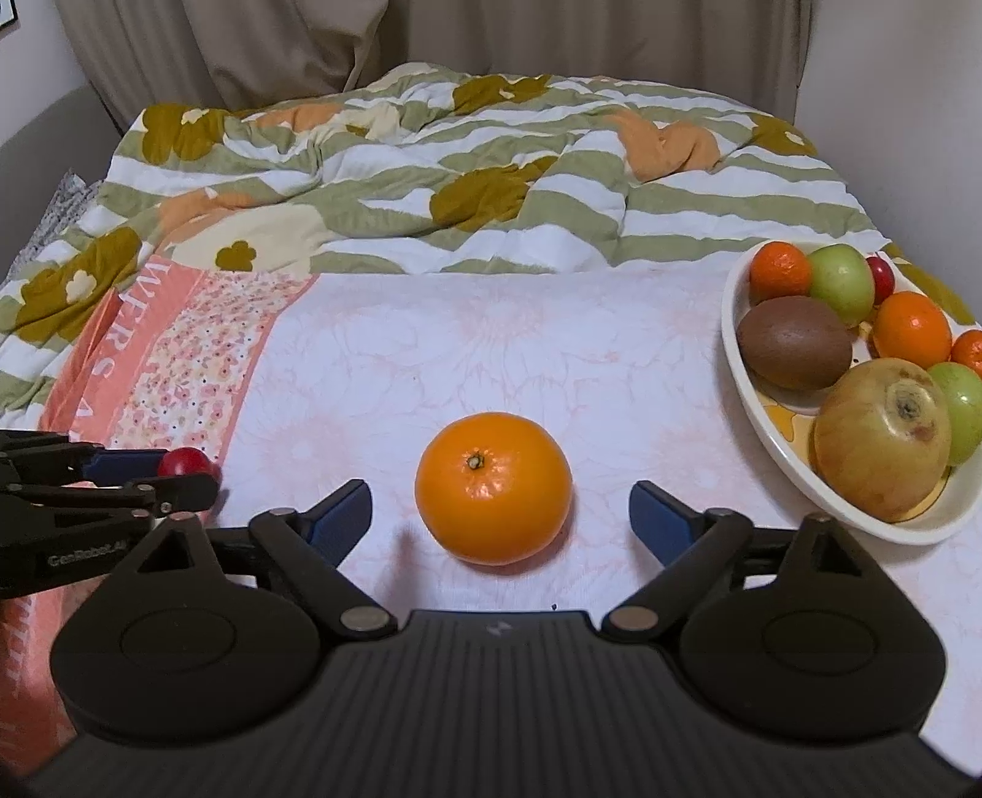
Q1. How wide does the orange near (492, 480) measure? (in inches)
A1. Somewhere near 2.2 inches.

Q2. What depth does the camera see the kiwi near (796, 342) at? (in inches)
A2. Close to 7.2 inches.

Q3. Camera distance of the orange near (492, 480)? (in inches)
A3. 6.0 inches, roughly.

